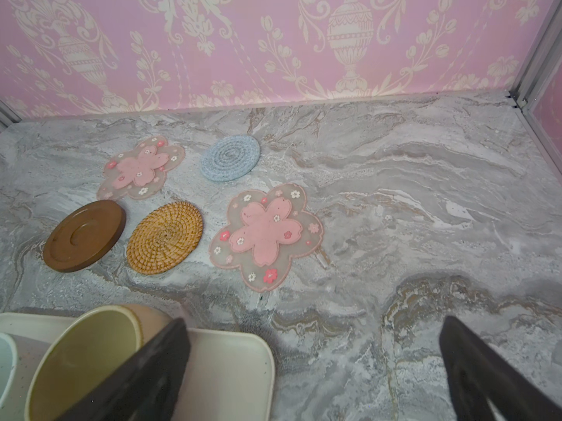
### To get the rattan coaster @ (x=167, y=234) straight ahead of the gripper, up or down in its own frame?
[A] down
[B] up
A

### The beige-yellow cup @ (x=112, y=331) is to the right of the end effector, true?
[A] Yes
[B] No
B

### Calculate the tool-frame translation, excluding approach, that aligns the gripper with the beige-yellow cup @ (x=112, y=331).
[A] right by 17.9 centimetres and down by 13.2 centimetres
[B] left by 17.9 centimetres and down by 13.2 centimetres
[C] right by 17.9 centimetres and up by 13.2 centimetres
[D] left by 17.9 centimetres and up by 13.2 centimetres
B

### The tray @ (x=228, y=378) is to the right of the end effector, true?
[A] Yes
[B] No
B

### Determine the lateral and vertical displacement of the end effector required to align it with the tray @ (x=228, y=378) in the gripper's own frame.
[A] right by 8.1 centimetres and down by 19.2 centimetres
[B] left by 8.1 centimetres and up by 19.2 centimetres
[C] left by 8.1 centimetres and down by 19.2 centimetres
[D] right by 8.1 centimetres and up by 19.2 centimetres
C

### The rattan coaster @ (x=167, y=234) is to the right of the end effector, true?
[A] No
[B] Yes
A

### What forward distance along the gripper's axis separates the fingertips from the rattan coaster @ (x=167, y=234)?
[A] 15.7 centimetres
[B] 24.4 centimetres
B

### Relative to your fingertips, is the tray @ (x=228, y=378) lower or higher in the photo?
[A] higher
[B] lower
B

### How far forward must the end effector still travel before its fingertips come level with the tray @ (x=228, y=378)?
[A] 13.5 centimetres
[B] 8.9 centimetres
B

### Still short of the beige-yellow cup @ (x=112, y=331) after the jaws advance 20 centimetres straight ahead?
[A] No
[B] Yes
A

